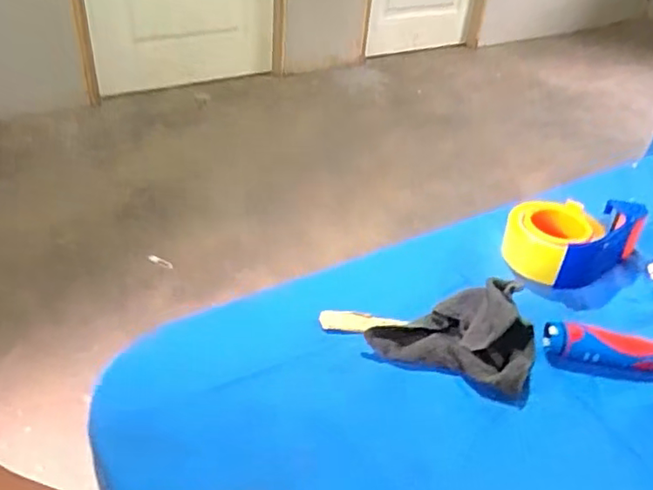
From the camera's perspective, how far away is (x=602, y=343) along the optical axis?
0.557 meters

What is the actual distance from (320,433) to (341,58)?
2476 millimetres

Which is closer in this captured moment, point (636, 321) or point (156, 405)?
point (156, 405)

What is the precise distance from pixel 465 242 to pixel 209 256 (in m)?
1.074

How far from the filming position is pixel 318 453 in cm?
47.2

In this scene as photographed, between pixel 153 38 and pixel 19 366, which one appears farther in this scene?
pixel 153 38

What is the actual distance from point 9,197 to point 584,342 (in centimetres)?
165.0

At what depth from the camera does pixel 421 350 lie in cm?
54.7

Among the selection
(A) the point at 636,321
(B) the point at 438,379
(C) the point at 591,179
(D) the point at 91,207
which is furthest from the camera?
(D) the point at 91,207

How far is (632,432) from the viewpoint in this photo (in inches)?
19.58

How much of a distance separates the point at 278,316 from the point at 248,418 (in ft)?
0.362

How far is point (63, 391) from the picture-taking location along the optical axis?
4.185 feet

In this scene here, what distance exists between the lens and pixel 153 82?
9.076 ft

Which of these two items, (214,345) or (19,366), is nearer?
(214,345)

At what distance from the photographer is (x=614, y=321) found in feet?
2.012

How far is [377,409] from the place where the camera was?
1.669 feet

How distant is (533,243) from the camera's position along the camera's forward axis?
0.647 m

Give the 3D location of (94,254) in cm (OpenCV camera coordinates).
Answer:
(-61.0, 2.4, 159.6)

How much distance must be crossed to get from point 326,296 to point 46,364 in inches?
37.80

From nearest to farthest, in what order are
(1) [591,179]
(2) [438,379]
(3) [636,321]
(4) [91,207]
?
1. (2) [438,379]
2. (3) [636,321]
3. (1) [591,179]
4. (4) [91,207]

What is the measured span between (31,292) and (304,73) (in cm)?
173.7

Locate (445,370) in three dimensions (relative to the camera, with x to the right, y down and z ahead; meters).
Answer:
(0.108, 0.112, 0.537)

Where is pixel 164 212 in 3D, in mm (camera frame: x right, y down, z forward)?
(-495, -100, 1846)
